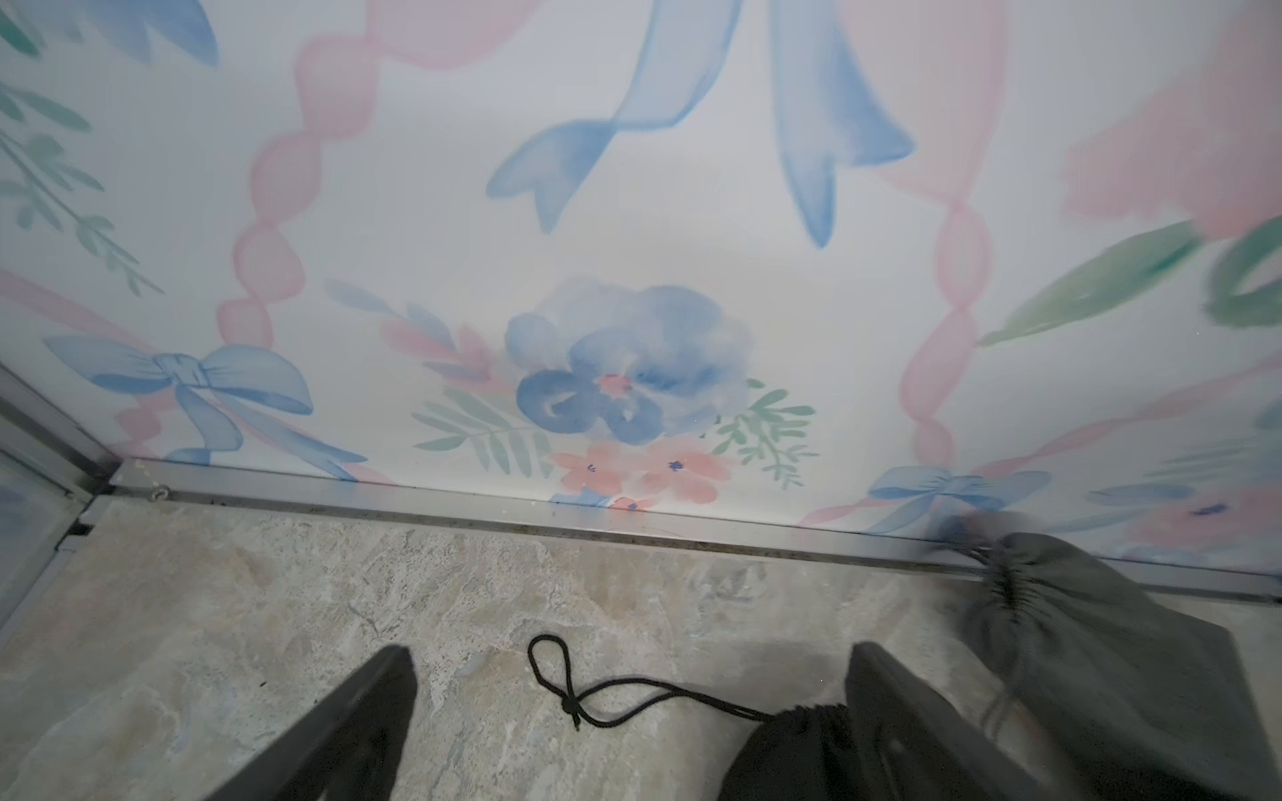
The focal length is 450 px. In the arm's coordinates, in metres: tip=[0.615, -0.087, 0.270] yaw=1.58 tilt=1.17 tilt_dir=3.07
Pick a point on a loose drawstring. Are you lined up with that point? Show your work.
Loose drawstring: at (569, 701)
Going straight down, the gripper lands at: (560, 758)
Offset right in the image ≈ 0.002 m
Offset up in the image ≈ 0.028 m
Image right, in the arm's axes = (cos(yaw), sin(yaw)) = (cos(1.58), sin(1.58)) = (-0.009, 1.000)
Image up, in the arm's axes = (-sin(yaw), cos(yaw)) = (-1.000, -0.009)
Move = offset right × image right + offset up × image up = 0.002 × (-0.009, 1.000) + 0.028 × (-1.000, -0.009) = (-0.028, 0.002) m
Target = tip + move = (0.615, -0.087) + (-0.028, 0.002) = (0.587, -0.085) m
Length of the move = √((-0.028)² + 0.002²) = 0.028 m
Lined up (within 0.02 m)? 0.028 ≥ 0.02, so no
